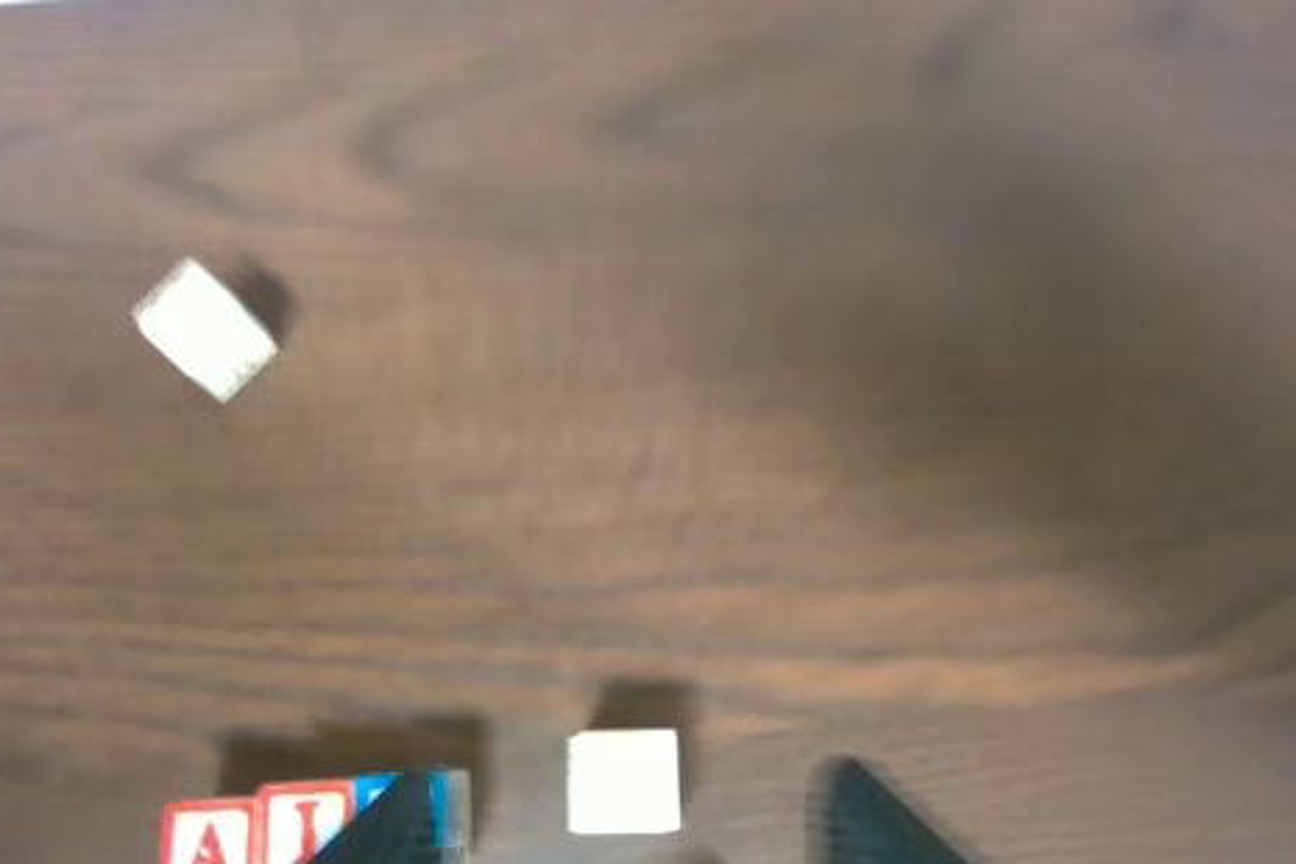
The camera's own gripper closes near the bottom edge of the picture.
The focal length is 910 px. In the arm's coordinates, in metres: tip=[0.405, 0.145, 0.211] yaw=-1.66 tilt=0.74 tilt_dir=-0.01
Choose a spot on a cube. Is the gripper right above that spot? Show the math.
Cube: at (622, 762)
Spot straight below the gripper: (667, 804)
Offset right in the image ≈ -0.014 m
Offset up in the image ≈ 0.013 m
Image right, in the arm's axes = (cos(yaw), sin(yaw)) = (cos(-1.66), sin(-1.66)) = (-0.089, -0.996)
Image up, in the arm's axes = (-sin(yaw), cos(yaw)) = (0.996, -0.089)
Move = offset right × image right + offset up × image up = -0.014 × (-0.089, -0.996) + 0.013 × (0.996, -0.089) = (0.014, 0.013) m
Goal = tip + move = (0.405, 0.145) + (0.014, 0.013) = (0.419, 0.158) m
Length of the move = √(0.014² + 0.013²) = 0.019 m
Lined up (within 0.02 m)? 0.019 < 0.02, so yes
